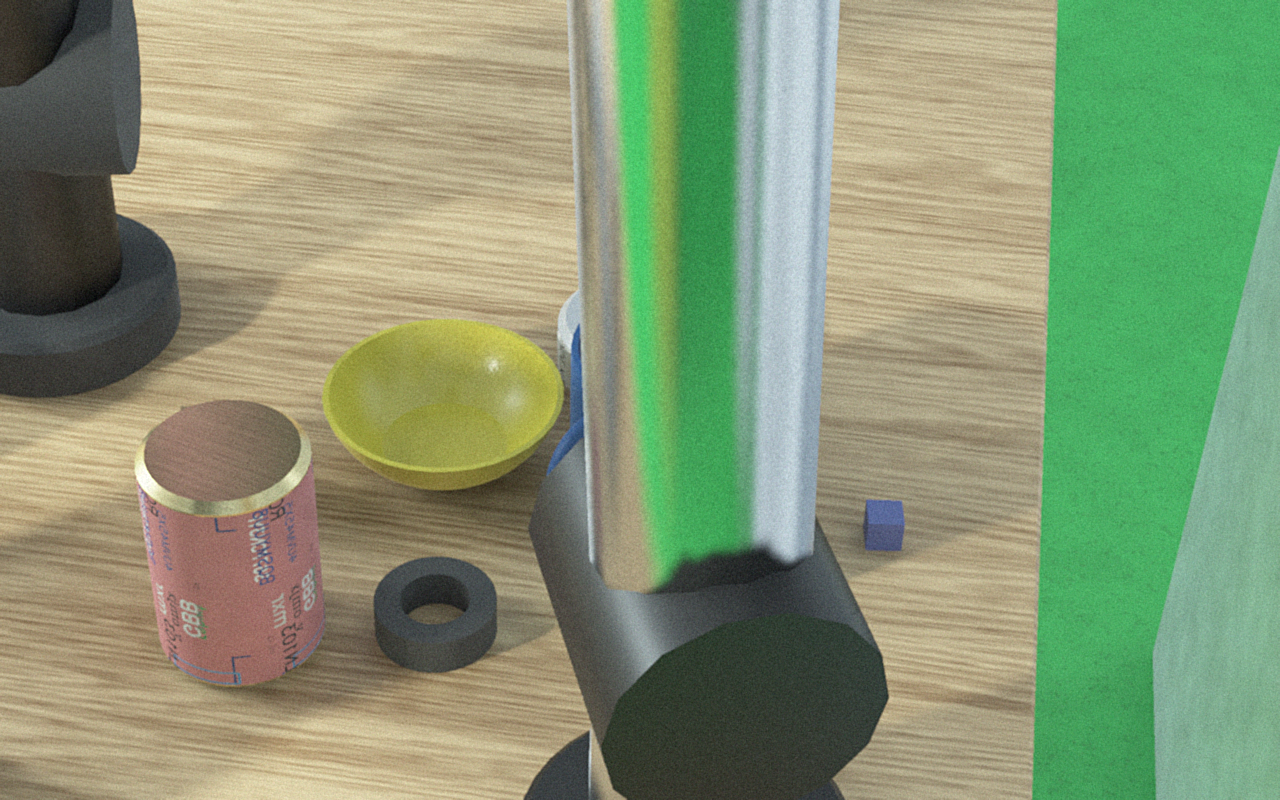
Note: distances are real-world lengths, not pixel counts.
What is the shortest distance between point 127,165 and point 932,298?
43.6 centimetres

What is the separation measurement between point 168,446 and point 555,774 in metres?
0.215

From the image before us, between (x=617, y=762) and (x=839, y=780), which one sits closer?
(x=617, y=762)

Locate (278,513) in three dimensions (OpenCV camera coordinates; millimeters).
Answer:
(-151, 47, 940)

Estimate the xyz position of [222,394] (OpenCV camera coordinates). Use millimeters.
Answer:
(-213, -3, 1153)

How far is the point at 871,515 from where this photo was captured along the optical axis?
42.17 inches

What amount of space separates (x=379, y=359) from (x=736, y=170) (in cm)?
51.5

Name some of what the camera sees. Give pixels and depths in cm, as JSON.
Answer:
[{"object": "bowl", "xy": [443, 402], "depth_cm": 114.6}]

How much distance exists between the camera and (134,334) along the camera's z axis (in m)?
1.145

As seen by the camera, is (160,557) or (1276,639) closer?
(160,557)

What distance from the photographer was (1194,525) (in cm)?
196.7

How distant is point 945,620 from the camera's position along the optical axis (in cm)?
104.3

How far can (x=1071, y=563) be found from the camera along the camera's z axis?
2221 millimetres

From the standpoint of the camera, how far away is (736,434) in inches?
28.14

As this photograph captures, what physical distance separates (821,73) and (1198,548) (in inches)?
53.77

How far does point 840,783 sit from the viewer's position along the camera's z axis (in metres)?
0.965

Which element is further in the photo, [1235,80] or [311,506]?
[1235,80]

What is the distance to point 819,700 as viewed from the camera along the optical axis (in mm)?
781
